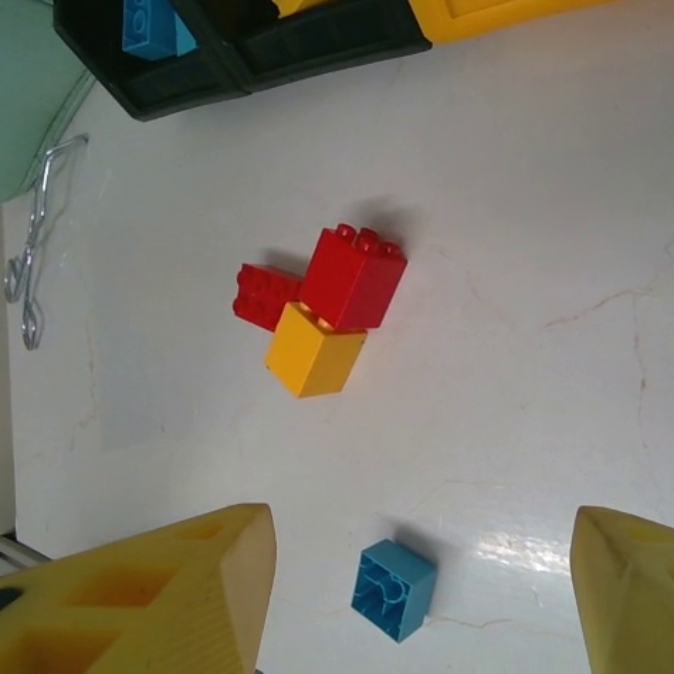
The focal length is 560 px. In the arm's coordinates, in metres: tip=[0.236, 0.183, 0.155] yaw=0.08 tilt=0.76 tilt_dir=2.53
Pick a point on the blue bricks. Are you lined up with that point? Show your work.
Blue bricks: at (146, 24)
Where the gripper would land, going straight down: (646, 420)
Offset right in the image ≈ -0.274 m
Offset up in the image ≈ 0.216 m
Image right, in the arm's axes = (cos(yaw), sin(yaw)) = (cos(0.08), sin(0.08)) = (0.997, 0.080)
Image up, in the arm's axes = (-sin(yaw), cos(yaw)) = (-0.080, 0.997)
Move = offset right × image right + offset up × image up = -0.274 × (0.997, 0.080) + 0.216 × (-0.080, 0.997) = (-0.290, 0.193) m
Goal = tip + move = (0.236, 0.183) + (-0.290, 0.193) = (-0.054, 0.376) m
Distance to move = √((-0.290)² + 0.193²) = 0.348 m
Lined up (within 0.02 m)? 0.348 ≥ 0.02, so no
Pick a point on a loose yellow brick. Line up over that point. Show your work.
Loose yellow brick: at (315, 351)
Where the gripper would land, going straight down: (646, 420)
Offset right in the image ≈ -0.145 m
Offset up in the image ≈ 0.024 m
Image right, in the arm's axes = (cos(yaw), sin(yaw)) = (cos(0.08), sin(0.08)) = (0.997, 0.080)
Image up, in the arm's axes = (-sin(yaw), cos(yaw)) = (-0.080, 0.997)
Move = offset right × image right + offset up × image up = -0.145 × (0.997, 0.080) + 0.024 × (-0.080, 0.997) = (-0.146, 0.012) m
Goal = tip + move = (0.236, 0.183) + (-0.146, 0.012) = (0.090, 0.195) m
Distance to move = √((-0.146)² + 0.012²) = 0.146 m
Lined up already (within 0.02 m)? 0.146 ≥ 0.02, so no
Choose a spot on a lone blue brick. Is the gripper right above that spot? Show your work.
Lone blue brick: at (395, 589)
Where the gripper would land, going straight down: (646, 420)
Offset right in the image ≈ -0.113 m
Offset up in the image ≈ -0.093 m
Image right, in the arm's axes = (cos(yaw), sin(yaw)) = (cos(0.08), sin(0.08)) = (0.997, 0.080)
Image up, in the arm's axes = (-sin(yaw), cos(yaw)) = (-0.080, 0.997)
Move = offset right × image right + offset up × image up = -0.113 × (0.997, 0.080) + (-0.093) × (-0.080, 0.997) = (-0.105, -0.102) m
Goal = tip + move = (0.236, 0.183) + (-0.105, -0.102) = (0.131, 0.081) m
Distance to move = √((-0.105)² + (-0.102)²) = 0.146 m
Lined up (within 0.02 m)? 0.146 ≥ 0.02, so no
